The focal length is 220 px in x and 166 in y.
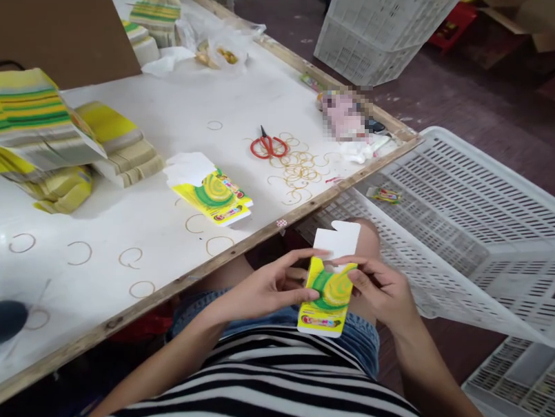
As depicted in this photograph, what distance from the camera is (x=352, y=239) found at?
292mm

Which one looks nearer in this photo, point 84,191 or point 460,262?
point 84,191

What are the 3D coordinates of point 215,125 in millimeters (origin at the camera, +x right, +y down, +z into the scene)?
(-139, -242, 491)

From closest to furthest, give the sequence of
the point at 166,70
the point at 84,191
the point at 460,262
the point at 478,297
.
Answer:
1. the point at 84,191
2. the point at 478,297
3. the point at 166,70
4. the point at 460,262

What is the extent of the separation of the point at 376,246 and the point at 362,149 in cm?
28.1

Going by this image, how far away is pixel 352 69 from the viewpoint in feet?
4.861

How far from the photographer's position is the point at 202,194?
0.340 metres

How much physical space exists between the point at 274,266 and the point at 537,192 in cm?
79.2

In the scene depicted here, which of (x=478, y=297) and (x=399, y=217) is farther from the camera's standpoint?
(x=399, y=217)

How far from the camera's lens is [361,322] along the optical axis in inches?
15.19

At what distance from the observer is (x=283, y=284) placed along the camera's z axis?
0.287m

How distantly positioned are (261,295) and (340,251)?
123 millimetres

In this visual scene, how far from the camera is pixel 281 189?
1.431ft

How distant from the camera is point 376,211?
51.0 centimetres

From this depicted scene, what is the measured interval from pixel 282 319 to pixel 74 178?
45.6 cm

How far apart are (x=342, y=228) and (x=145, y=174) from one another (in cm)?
36.3

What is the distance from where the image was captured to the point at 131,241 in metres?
0.362

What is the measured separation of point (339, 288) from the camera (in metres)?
0.270

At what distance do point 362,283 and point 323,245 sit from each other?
7.2cm

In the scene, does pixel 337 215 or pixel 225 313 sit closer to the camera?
pixel 225 313

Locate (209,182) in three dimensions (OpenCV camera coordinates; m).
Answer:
(-0.109, -0.056, 0.355)

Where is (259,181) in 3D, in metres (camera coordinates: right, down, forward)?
(-0.036, -0.070, 0.439)

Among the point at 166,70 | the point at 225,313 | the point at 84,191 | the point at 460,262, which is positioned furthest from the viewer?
the point at 460,262
